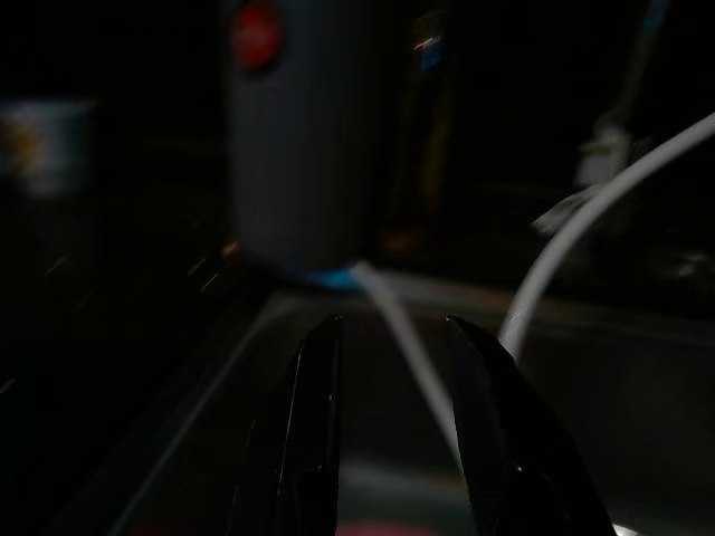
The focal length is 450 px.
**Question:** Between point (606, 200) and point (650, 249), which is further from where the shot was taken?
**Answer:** Point (650, 249).

